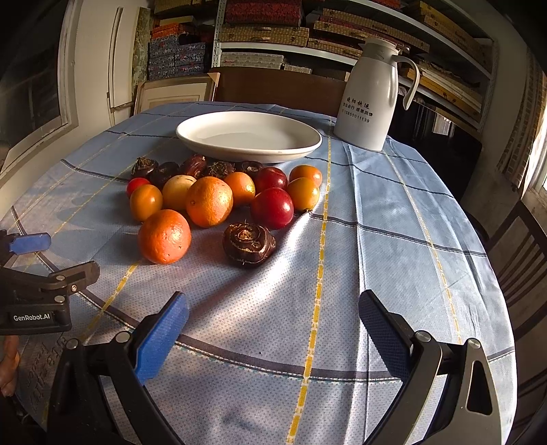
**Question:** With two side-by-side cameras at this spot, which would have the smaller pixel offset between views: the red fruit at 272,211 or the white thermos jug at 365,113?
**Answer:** the white thermos jug

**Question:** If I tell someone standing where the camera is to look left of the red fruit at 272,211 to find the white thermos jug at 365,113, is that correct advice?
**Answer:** no

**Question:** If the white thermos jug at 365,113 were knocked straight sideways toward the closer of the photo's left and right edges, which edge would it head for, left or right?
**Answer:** right

